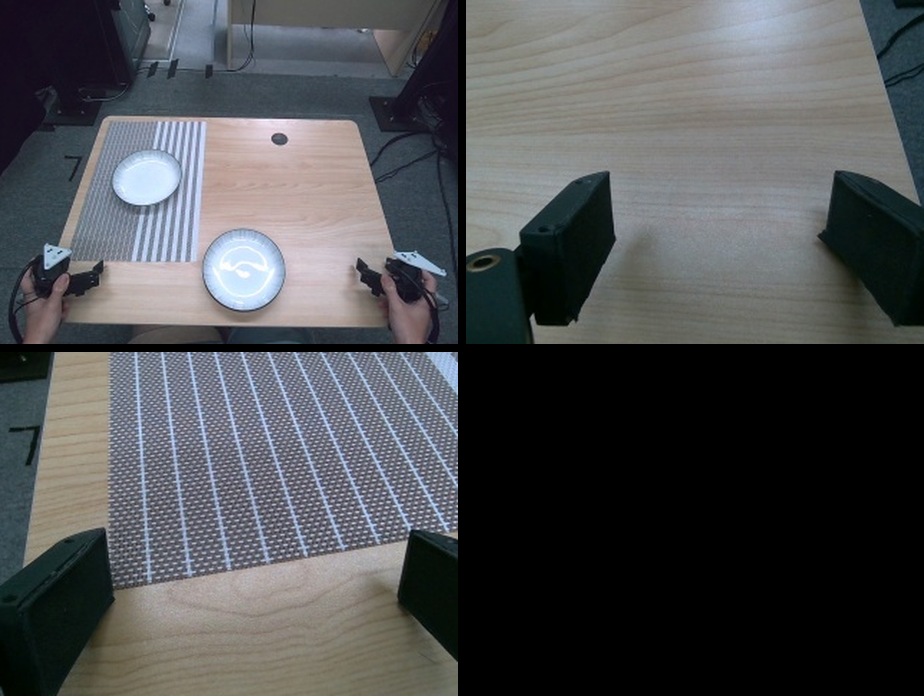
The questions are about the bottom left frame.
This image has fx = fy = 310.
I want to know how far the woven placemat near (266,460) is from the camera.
Depth: 12.0cm.

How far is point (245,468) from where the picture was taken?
The camera is 11.8cm from point (245,468).

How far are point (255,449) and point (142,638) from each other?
It's about 7.9cm.

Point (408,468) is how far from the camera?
It's 11.8cm away.

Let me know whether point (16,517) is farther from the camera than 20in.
yes

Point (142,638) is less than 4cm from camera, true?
no

